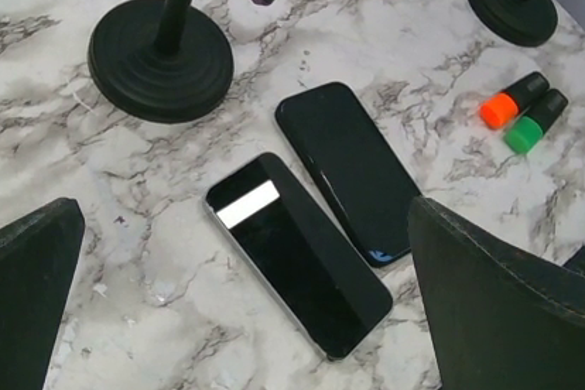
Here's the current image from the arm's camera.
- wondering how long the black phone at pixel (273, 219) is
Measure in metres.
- approx. 0.142 metres
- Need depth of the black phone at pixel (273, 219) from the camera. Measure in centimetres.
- approx. 39.1 centimetres
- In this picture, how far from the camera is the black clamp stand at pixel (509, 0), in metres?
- approx. 0.609 metres
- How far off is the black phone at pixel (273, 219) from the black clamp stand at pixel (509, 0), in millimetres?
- approx. 400 millimetres
